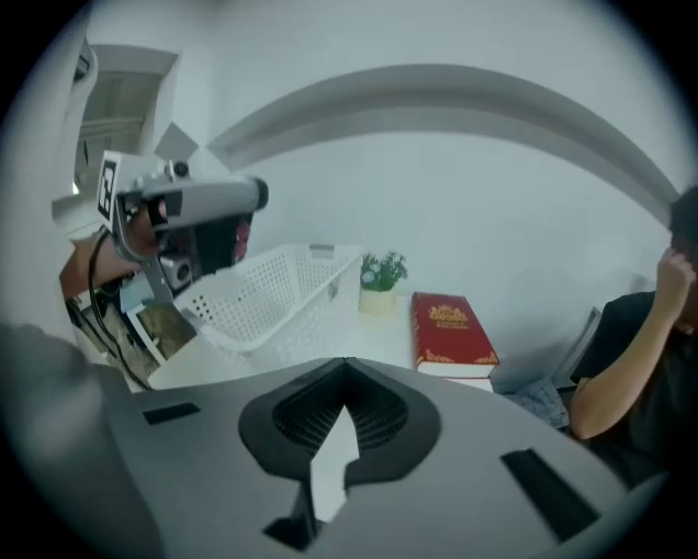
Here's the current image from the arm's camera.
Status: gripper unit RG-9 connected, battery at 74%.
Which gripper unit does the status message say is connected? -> RG-9
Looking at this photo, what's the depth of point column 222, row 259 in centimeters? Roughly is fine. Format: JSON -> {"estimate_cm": 15}
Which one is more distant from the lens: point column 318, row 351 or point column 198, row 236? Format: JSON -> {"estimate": "point column 318, row 351"}
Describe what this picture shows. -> A wide-angle view past a grey gripper shows a white table against a white wall with a plastic basket, a small plant and a thick book, while a person in dark clothes is at the right and a hand holds another gripper device at the left.
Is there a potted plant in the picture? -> Yes, there is.
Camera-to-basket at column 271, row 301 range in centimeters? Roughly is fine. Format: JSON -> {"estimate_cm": 46}
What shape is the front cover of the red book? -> The red book's cover is rectangular.
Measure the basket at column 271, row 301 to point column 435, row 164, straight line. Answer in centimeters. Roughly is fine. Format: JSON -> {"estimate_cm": 71}
